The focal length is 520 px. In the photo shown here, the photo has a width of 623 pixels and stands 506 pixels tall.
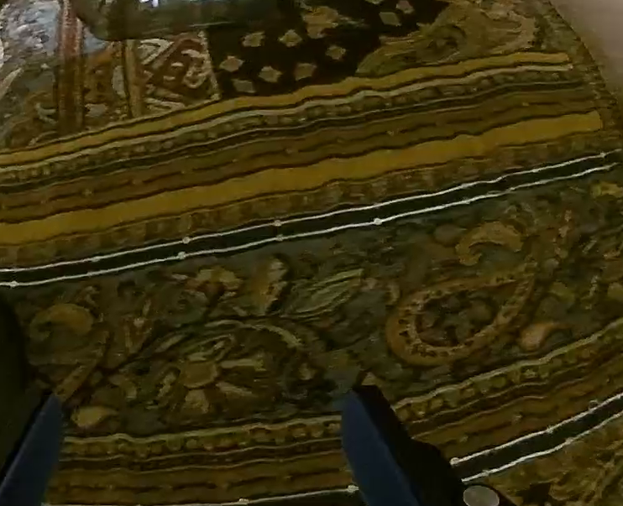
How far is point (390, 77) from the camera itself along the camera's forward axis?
22.0cm

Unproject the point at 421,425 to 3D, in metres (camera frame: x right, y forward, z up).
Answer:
(0.040, 0.173, -0.059)

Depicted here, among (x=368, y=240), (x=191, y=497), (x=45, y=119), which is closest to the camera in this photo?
(x=191, y=497)

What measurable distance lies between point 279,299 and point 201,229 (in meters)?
0.042

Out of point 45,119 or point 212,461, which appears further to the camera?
point 45,119

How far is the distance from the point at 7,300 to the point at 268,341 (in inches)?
4.42

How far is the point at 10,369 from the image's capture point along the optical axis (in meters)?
0.172

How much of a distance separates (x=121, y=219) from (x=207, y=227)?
37 millimetres

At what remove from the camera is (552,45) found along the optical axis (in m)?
0.225

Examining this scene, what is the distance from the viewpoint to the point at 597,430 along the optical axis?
0.555 feet

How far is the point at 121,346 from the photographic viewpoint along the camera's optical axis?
18.4 cm

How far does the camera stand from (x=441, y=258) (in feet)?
0.632

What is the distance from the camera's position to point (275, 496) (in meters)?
0.166

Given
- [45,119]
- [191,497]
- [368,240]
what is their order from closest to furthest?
[191,497] < [368,240] < [45,119]

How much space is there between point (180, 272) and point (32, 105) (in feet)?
0.404

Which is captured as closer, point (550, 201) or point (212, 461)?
point (212, 461)

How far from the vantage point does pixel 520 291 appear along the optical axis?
7.39 inches

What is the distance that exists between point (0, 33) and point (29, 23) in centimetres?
2.1

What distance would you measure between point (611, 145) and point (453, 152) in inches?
3.22

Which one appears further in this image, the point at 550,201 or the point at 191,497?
the point at 550,201

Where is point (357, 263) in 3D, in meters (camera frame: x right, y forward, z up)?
(0.017, 0.193, -0.004)

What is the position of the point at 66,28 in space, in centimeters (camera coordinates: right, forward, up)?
(-12.8, 23.9, 12.5)

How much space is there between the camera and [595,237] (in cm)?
19.3
